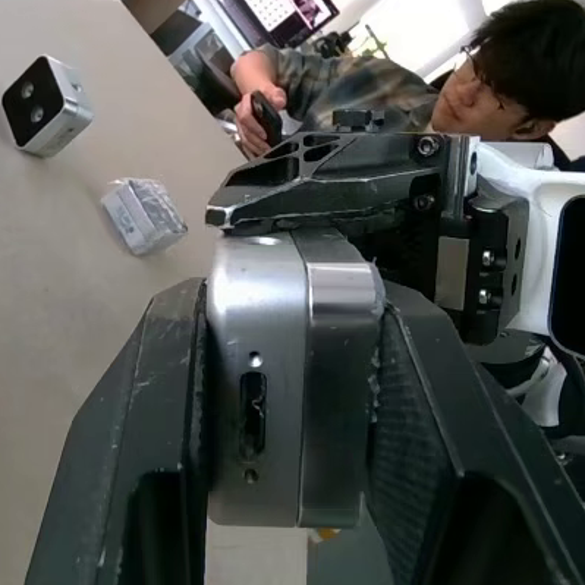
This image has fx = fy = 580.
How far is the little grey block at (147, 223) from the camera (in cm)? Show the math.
Real size ≈ 4.7 cm
Opposite edges: (124, 177), (161, 249)
Size in the image = √((161 − 124)² + (249 − 177)²) = 81 px
Depth = focal length × real size / size in the image = 580 × 4.7 / 81 = 33.7 cm
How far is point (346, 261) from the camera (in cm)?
8.2
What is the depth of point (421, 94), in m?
1.034
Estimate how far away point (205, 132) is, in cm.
58.7
